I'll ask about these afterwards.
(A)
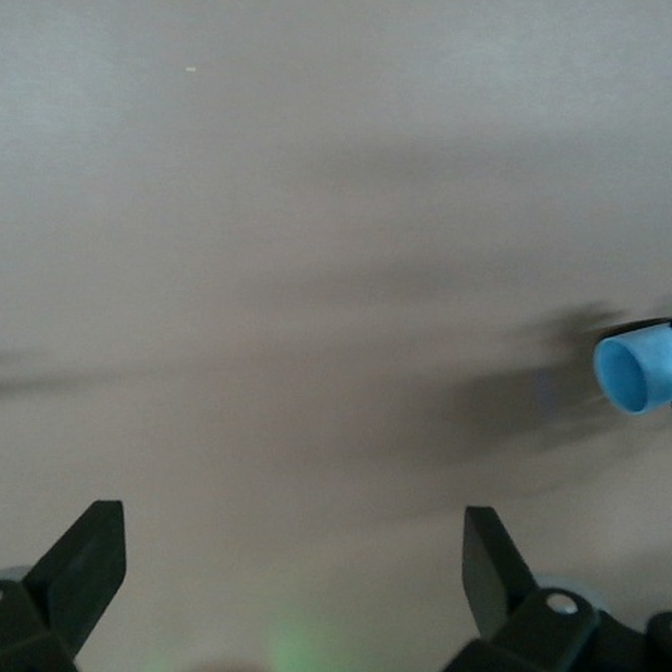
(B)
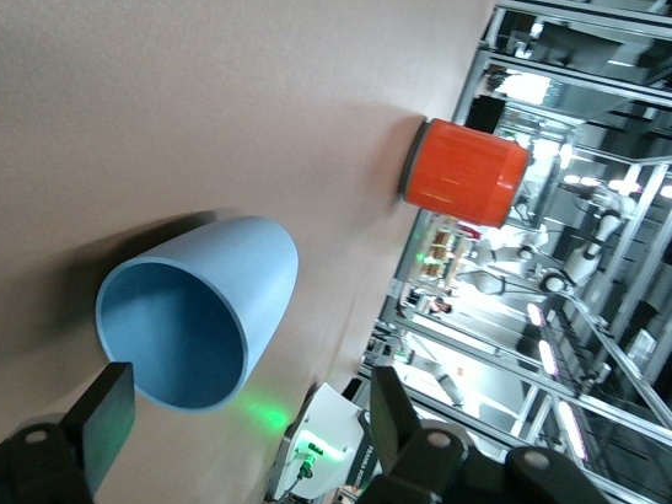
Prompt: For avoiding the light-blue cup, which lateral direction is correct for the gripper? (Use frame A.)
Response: left

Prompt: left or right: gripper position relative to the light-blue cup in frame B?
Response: right

